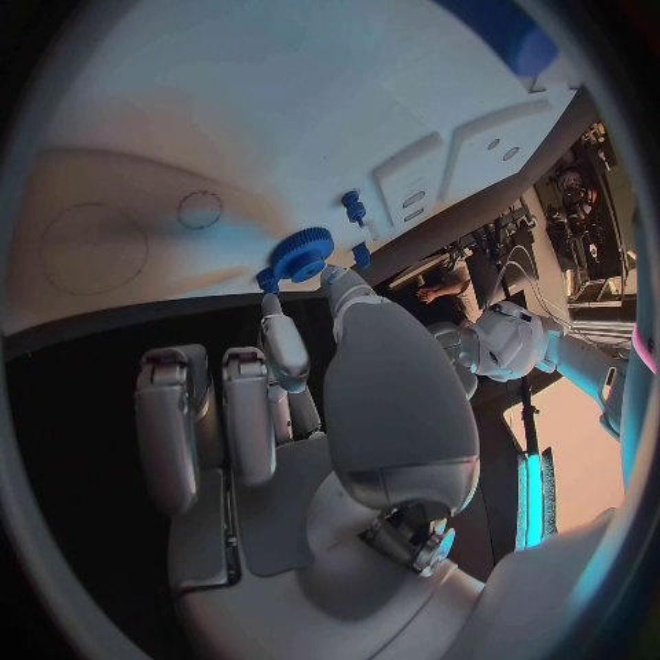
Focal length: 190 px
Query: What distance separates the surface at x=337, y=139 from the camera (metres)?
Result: 0.070 m
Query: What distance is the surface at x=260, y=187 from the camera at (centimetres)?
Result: 8.0 cm
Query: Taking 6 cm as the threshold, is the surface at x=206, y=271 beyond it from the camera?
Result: Yes
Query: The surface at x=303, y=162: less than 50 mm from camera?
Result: No
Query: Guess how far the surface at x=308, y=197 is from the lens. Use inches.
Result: 4.1 in
